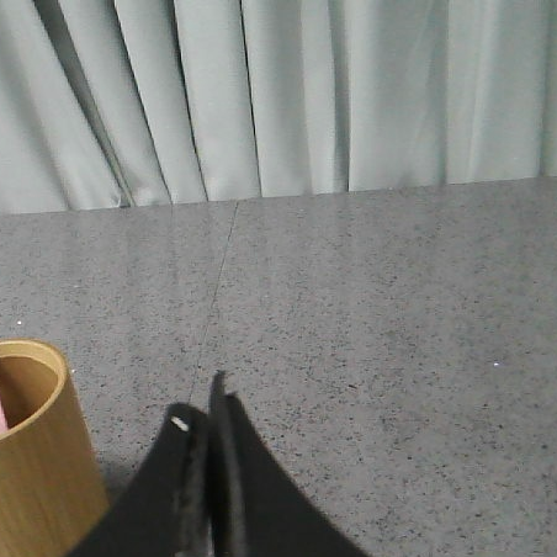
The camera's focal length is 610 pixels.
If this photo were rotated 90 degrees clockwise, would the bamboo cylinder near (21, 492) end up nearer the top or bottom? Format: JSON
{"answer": "top"}

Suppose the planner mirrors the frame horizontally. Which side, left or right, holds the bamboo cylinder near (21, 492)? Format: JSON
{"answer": "right"}

